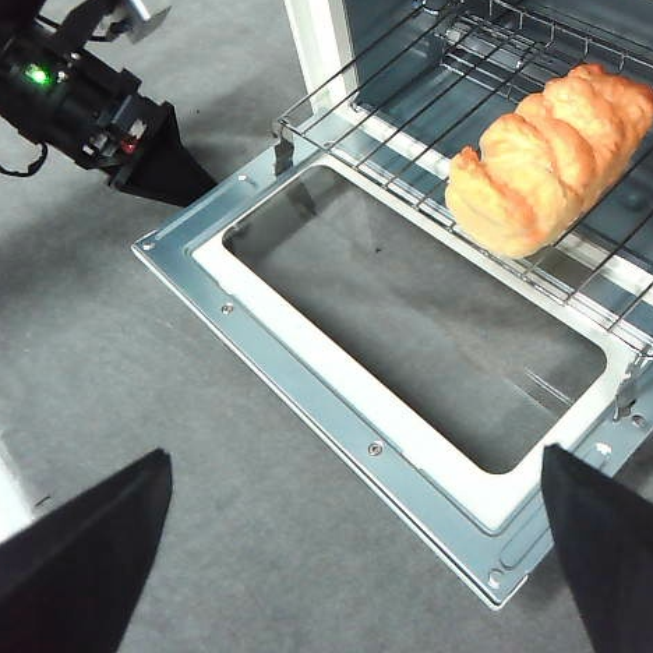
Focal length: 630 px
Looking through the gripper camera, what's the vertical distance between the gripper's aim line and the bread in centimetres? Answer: up by 3.8 centimeters
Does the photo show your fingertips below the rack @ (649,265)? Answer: yes
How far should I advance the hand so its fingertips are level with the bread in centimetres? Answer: 18.0 centimeters
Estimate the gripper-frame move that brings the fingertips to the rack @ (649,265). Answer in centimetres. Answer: right by 15.6 centimeters, down by 2.4 centimeters, forward by 21.8 centimeters
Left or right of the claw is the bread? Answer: right
